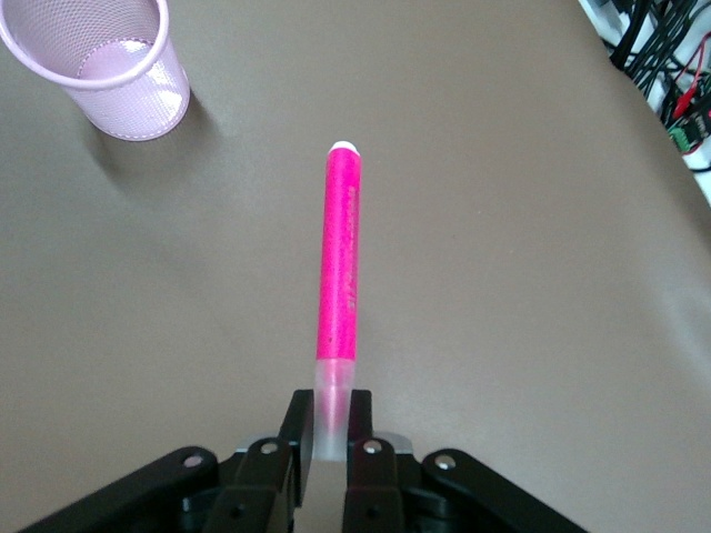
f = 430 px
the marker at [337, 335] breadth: 1.3 cm
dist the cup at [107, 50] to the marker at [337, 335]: 31.6 cm
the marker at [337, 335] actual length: 12.0 cm
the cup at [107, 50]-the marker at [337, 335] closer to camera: The marker
